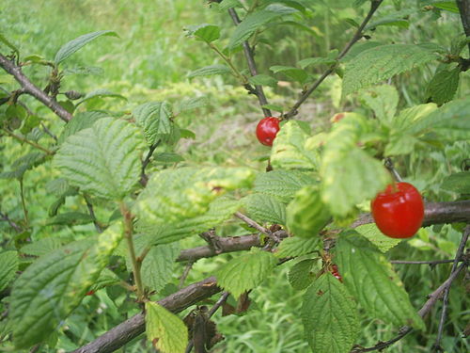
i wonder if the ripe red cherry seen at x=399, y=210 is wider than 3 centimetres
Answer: Nope
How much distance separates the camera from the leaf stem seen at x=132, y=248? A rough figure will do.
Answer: About 17 centimetres
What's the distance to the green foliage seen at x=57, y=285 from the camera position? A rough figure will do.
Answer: About 15 centimetres
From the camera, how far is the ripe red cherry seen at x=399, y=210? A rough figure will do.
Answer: About 16 centimetres
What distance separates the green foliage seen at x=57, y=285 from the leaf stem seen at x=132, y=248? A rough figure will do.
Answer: About 2 centimetres
